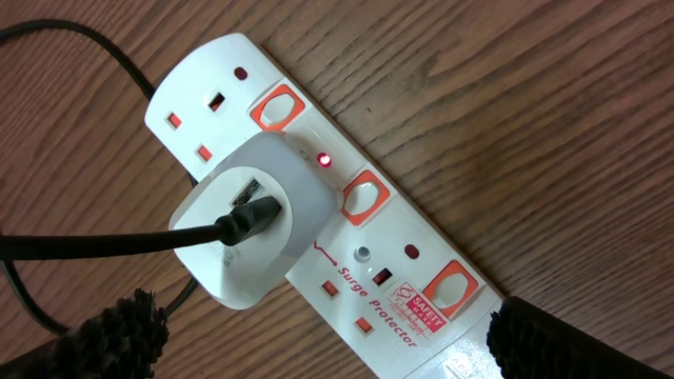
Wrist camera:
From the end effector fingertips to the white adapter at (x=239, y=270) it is 46 mm.
